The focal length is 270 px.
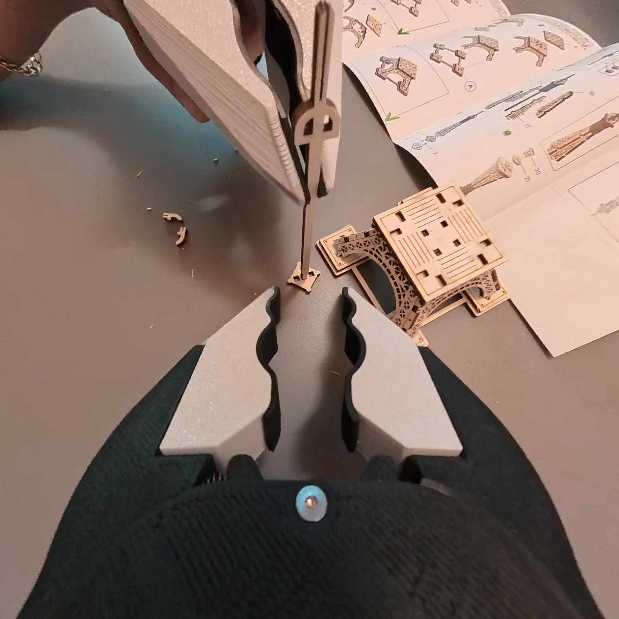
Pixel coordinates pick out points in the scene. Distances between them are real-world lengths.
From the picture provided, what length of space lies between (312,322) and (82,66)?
253 millimetres

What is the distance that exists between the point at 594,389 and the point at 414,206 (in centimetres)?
14.0

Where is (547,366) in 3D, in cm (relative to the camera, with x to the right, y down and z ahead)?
(13.2, 3.2, 14.8)

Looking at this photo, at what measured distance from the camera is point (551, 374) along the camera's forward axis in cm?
14.7

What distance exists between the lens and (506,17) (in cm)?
23.6

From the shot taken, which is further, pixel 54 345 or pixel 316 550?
pixel 54 345

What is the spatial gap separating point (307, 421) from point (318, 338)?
0.142 ft

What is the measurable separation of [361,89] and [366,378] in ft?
0.743

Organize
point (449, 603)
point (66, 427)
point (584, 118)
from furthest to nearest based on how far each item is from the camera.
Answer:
1. point (584, 118)
2. point (66, 427)
3. point (449, 603)

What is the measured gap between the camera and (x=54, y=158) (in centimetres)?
17.8

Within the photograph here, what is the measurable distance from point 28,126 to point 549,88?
33.6 cm

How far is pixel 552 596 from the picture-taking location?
0.040m

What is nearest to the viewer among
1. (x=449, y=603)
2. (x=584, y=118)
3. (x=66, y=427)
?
(x=449, y=603)

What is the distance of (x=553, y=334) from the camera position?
0.149 m

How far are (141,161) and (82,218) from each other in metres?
0.052

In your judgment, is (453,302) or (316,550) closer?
(316,550)

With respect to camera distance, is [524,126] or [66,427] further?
[524,126]

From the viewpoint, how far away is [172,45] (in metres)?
0.073

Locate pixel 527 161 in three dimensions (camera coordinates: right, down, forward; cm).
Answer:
(13.0, -8.7, 16.2)

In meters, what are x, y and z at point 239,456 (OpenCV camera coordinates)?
(-0.015, 0.033, 0.060)

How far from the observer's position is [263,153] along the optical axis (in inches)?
3.22

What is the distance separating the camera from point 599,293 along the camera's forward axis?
14.5 cm

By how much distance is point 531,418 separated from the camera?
14.0 cm
